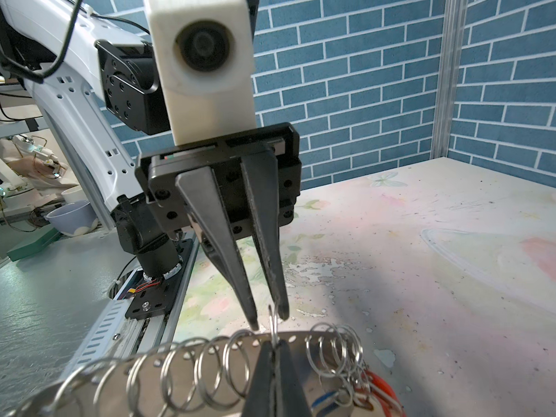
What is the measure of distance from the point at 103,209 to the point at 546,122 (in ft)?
3.51

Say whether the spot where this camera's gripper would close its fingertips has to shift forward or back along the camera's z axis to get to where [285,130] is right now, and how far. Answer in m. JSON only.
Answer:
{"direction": "forward", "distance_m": 0.049}

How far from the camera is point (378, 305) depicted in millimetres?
301

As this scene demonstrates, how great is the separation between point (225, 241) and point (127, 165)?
1.047 ft

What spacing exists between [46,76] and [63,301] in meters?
0.36

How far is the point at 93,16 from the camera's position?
229 millimetres

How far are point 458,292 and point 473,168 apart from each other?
44.9cm

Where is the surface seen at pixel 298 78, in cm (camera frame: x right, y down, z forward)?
(5.3, -31.9, 63.4)

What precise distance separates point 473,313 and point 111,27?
0.47 metres

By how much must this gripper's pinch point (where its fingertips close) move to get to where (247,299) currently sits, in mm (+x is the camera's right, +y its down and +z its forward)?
(-10, -16, 9)

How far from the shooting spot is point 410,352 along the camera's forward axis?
244 millimetres

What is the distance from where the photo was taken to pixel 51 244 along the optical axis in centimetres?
66.2

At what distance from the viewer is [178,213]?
0.13m

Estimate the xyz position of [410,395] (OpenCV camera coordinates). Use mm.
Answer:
(120, 159, 211)

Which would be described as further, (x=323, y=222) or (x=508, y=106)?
(x=508, y=106)

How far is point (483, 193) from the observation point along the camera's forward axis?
493 millimetres

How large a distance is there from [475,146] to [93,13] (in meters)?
0.82

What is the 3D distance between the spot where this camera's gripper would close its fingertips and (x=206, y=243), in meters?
0.06

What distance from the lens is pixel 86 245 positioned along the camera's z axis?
24.16 inches

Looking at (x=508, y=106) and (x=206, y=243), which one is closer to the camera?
(x=206, y=243)

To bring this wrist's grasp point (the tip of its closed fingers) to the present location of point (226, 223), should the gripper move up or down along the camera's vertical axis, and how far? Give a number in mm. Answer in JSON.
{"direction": "up", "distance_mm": 47}

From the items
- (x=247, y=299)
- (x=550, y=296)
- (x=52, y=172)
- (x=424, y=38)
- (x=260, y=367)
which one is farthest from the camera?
(x=52, y=172)

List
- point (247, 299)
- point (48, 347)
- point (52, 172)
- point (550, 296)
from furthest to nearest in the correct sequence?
point (52, 172) > point (48, 347) > point (550, 296) > point (247, 299)

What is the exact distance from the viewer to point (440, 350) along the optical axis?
24.2 centimetres

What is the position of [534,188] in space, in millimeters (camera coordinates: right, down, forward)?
(508, -38, 480)

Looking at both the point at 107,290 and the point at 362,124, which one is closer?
the point at 107,290

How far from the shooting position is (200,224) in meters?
0.11
